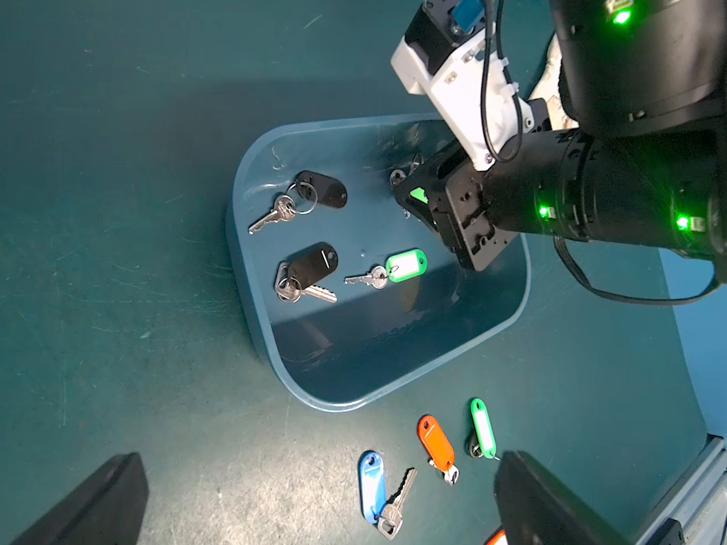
<question>Hey, can you tell me whether the green-tagged key seen at [407, 265] is to the left of the gripper? Yes or no?</question>
<answer>no</answer>
<question>Please state how far the green-tagged key seen at [407, 265] has to travel left/right, up/down and forward/back, in directions relative to the camera, to get to the black-tagged key seen at [329, 188].</question>
<answer>left by 6.9 cm / up by 6.0 cm / back by 2.8 cm</answer>
